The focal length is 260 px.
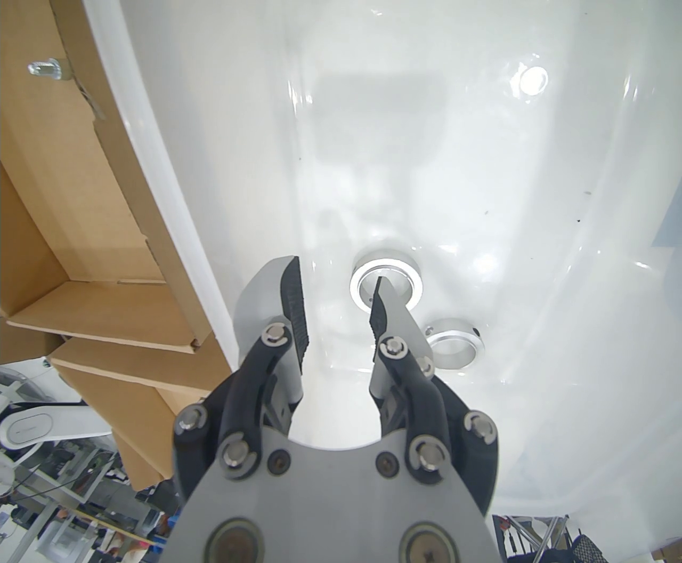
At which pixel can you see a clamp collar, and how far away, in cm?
[452, 345], 19.8 cm

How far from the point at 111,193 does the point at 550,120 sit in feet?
0.94

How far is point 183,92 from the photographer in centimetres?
13.9

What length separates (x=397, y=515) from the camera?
5.1 cm

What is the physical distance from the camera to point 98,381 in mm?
278

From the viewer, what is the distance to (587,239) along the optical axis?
14.5 centimetres

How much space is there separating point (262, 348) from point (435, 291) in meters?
0.14

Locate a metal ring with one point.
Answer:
(390, 259)

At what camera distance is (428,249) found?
16.7 centimetres

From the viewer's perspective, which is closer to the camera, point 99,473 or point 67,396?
point 67,396

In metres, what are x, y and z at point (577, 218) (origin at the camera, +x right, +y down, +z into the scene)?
(0.143, -0.039, 0.140)

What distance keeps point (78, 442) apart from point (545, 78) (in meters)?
4.73

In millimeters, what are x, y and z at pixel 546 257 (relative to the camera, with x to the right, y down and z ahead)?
(136, -18, 156)

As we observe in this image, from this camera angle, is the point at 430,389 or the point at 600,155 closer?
the point at 430,389

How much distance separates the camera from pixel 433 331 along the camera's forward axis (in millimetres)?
193

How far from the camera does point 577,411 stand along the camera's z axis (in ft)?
0.75

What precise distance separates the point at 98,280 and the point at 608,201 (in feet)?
1.33

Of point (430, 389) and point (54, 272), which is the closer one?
point (430, 389)

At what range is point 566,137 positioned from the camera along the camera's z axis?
120 millimetres
